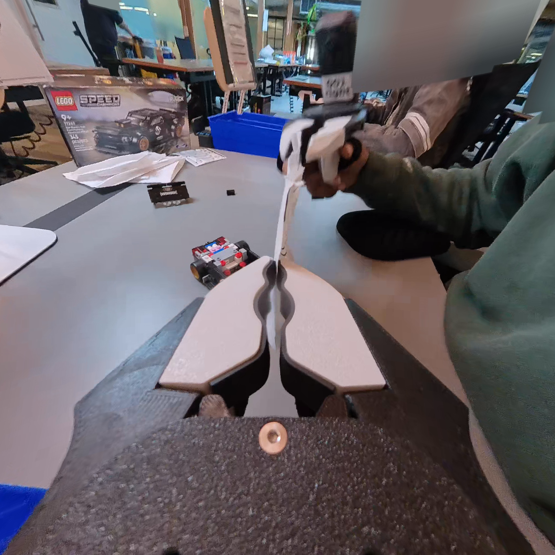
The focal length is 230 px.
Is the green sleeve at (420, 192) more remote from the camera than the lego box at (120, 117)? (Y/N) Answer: N.
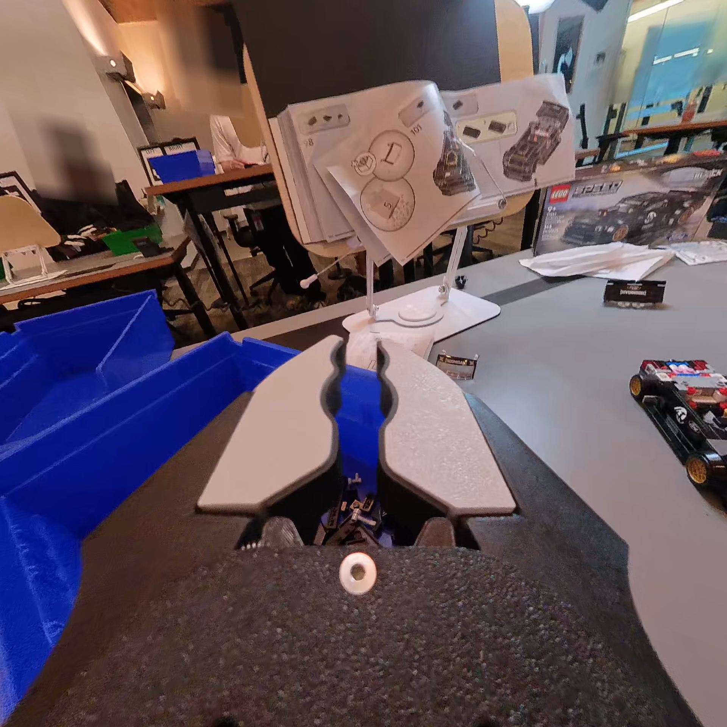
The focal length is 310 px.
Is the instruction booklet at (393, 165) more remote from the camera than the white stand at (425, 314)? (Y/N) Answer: N.
